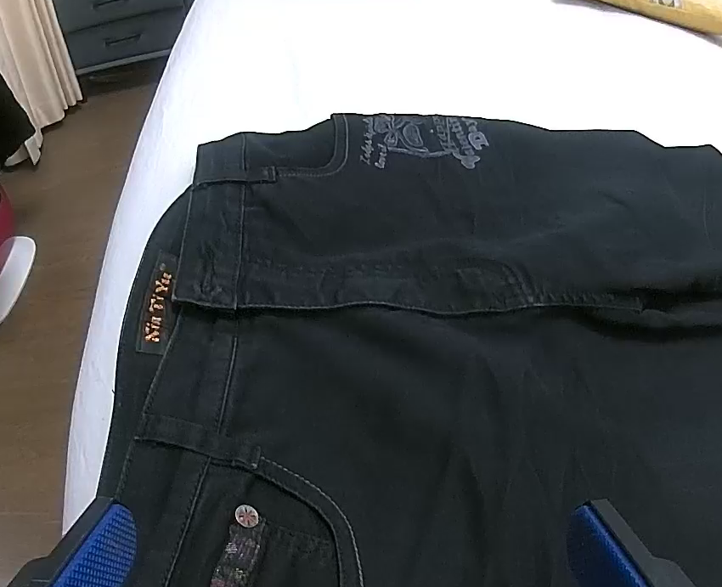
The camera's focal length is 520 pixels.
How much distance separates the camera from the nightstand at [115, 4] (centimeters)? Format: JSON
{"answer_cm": 136.8}
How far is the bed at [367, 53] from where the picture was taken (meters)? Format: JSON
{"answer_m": 0.571}
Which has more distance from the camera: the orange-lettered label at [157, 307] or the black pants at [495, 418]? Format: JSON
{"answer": "orange-lettered label"}
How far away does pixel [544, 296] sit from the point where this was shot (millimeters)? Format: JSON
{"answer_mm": 296}
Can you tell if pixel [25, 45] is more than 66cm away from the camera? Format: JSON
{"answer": true}
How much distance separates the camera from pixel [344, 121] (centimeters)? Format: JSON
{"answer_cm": 41.9}
